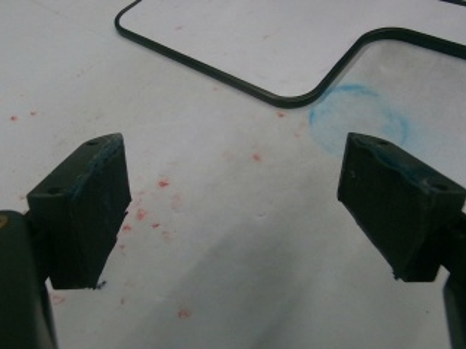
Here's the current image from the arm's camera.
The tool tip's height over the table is 35 mm.
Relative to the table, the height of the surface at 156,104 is 0 mm.
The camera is 124 mm above the table.
